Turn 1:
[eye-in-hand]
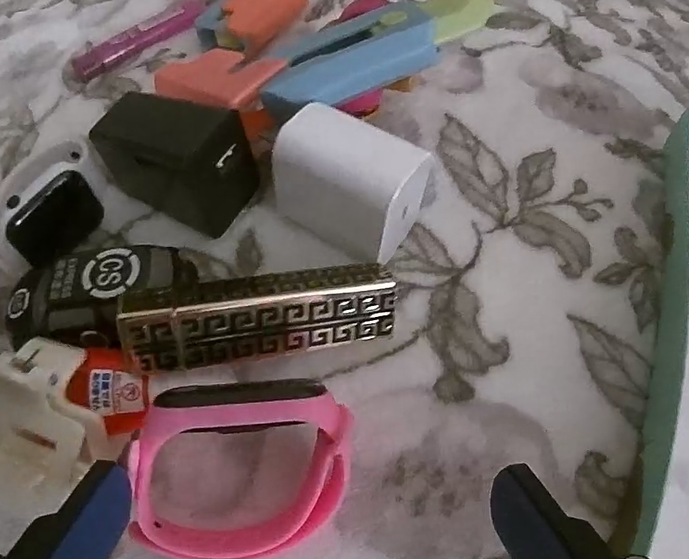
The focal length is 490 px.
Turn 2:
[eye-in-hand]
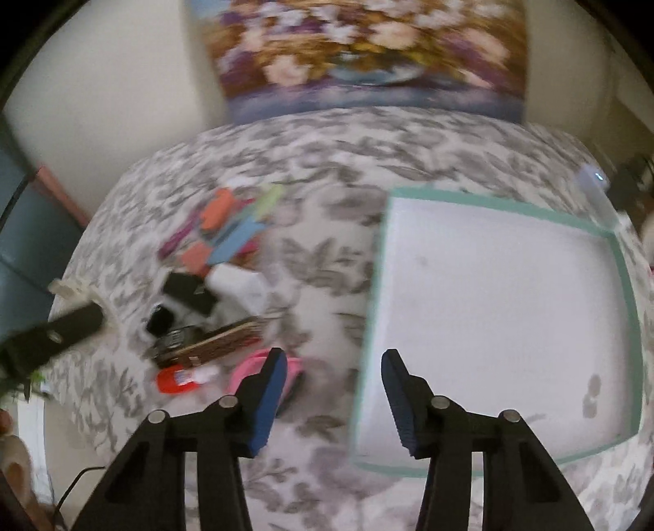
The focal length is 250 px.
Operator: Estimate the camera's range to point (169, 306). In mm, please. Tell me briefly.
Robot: Roughly 249 millimeters from the viewpoint.
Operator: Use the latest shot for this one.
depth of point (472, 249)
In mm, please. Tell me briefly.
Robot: Around 205 millimeters.
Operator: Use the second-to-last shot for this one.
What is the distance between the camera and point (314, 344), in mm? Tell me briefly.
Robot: It's about 140 millimeters away.
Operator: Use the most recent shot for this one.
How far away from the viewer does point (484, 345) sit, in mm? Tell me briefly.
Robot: It's roughly 168 millimeters from the lens.
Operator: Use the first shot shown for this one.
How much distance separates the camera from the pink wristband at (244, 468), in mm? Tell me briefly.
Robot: I'd say 134 millimeters.
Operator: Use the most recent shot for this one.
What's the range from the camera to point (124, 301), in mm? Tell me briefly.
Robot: 274 millimeters.
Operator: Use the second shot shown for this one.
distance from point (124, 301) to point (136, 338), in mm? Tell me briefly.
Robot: Close to 80 millimeters.
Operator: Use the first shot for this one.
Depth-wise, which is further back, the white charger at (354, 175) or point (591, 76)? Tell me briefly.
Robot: Point (591, 76) is further.
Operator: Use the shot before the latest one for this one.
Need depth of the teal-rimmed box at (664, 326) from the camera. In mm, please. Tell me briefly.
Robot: About 149 millimeters from the camera.
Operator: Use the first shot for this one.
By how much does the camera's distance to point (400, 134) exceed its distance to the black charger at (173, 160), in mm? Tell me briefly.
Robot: 58 millimeters farther.
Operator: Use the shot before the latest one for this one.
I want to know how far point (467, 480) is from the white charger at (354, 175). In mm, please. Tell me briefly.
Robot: Looks like 95 millimeters.
